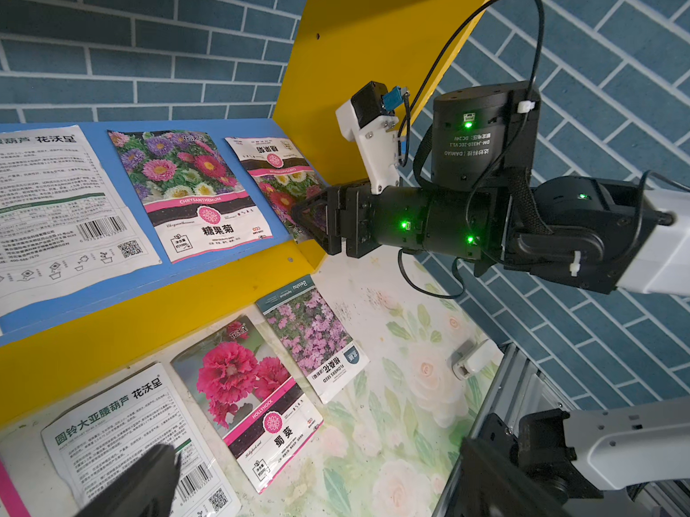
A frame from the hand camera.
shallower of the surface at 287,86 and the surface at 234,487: surface at 234,487
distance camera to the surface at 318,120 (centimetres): 43.0
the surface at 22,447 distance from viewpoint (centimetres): 23.3
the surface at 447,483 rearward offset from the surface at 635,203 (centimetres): 19.9
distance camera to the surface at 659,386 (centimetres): 57.7
